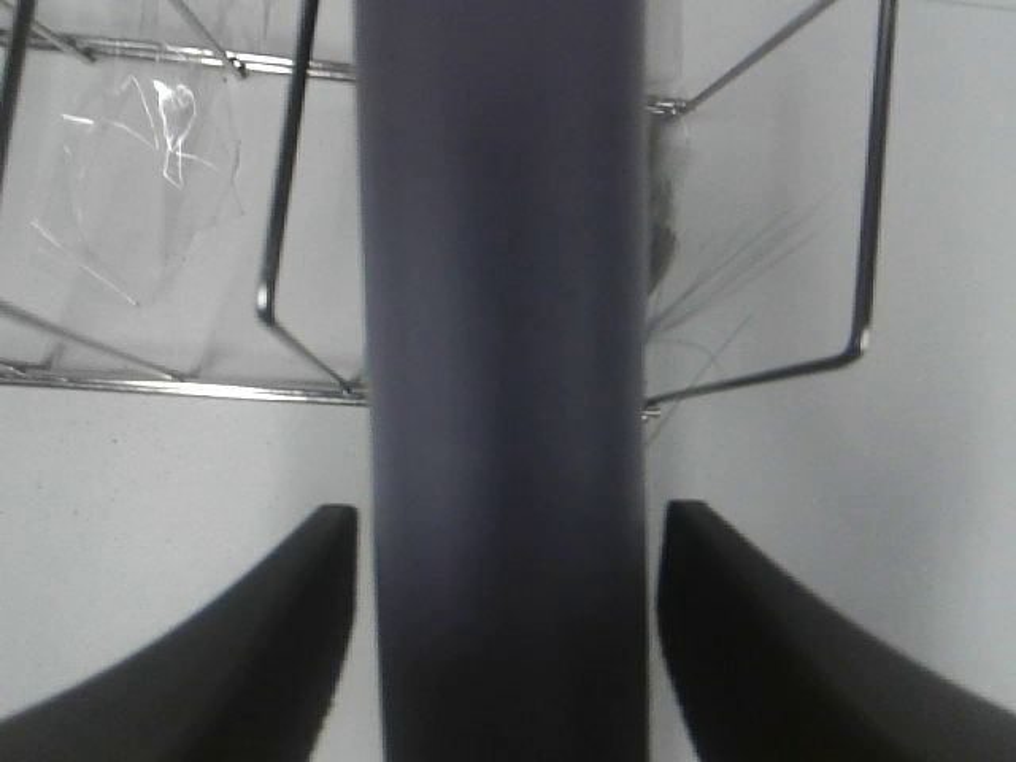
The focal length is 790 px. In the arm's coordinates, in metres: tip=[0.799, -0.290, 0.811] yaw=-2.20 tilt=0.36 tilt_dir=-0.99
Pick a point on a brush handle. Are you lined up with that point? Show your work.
Brush handle: at (500, 399)
Spot straight below the gripper: (509, 560)
Offset right in the picture ≈ -0.004 m
Offset up in the picture ≈ 0.026 m
Picture right, in the arm's axes = (cos(yaw), sin(yaw)) = (cos(-2.20), sin(-2.20)) = (-0.589, -0.808)
Picture up, in the arm's axes = (-sin(yaw), cos(yaw)) = (0.808, -0.589)
Move = offset right × picture right + offset up × picture up = -0.004 × (-0.589, -0.808) + 0.026 × (0.808, -0.589) = (0.023, -0.012) m
Goal = tip + move = (0.799, -0.290) + (0.023, -0.012) = (0.822, -0.302) m
Distance to move = √(0.023² + (-0.012)²) = 0.026 m
Lined up (within 0.02 m)? 0.026 ≥ 0.02, so no
